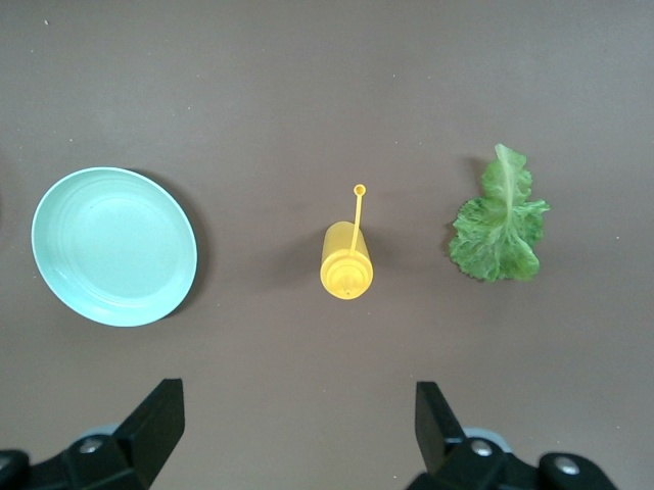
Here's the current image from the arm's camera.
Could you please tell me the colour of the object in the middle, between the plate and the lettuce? Yellow
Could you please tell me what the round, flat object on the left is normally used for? Serving or holding food
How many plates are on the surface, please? There is one plate on the surface.
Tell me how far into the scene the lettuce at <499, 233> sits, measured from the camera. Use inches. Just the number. 18.4
